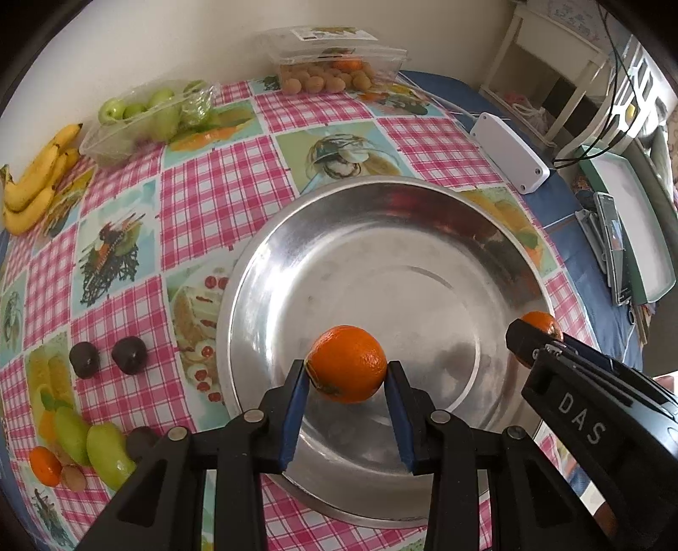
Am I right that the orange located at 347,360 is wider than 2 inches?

no

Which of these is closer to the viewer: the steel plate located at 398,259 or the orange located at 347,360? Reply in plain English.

When the steel plate located at 398,259 and the orange located at 347,360 are compared by distance to the camera, the closer is the orange.

